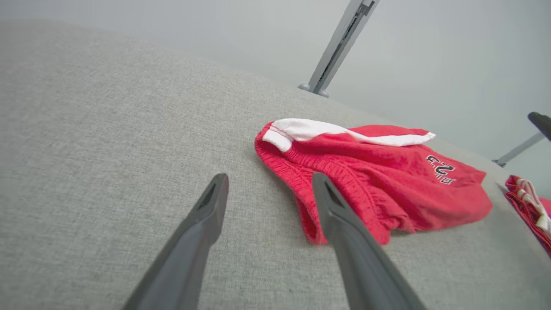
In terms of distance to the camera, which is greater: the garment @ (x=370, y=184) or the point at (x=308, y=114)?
The point at (x=308, y=114).
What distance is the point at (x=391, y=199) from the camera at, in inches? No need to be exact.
Roughly 7 in.
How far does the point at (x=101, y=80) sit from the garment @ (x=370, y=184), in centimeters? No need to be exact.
Roughly 28 cm.
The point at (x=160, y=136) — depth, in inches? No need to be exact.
Roughly 7 in.
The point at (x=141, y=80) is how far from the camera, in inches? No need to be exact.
Roughly 9 in.
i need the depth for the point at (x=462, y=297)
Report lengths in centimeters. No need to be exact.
Roughly 18 cm.
